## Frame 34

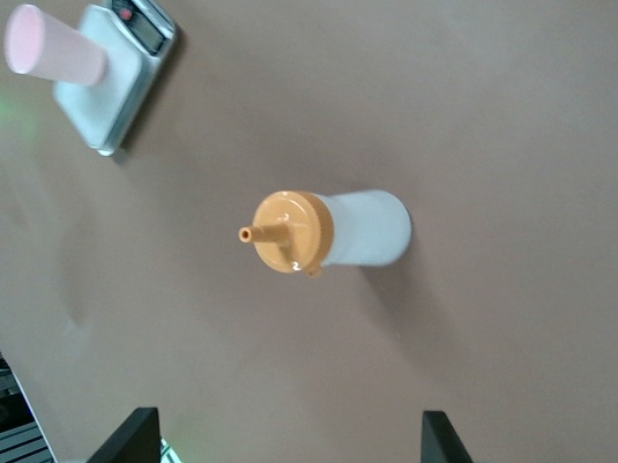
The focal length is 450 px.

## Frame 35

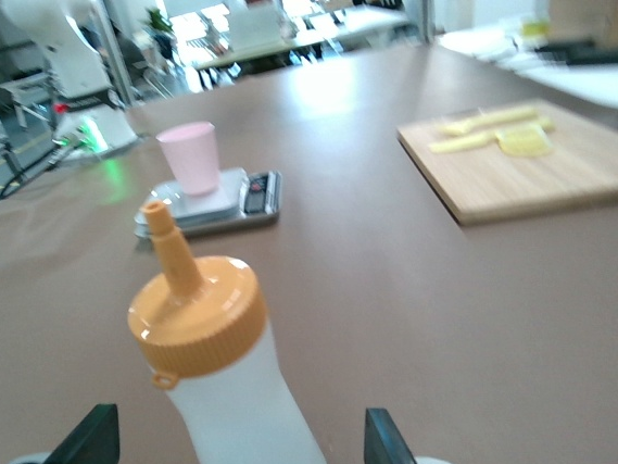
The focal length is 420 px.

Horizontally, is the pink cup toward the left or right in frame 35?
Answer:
Left
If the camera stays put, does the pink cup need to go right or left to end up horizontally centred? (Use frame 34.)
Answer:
Right
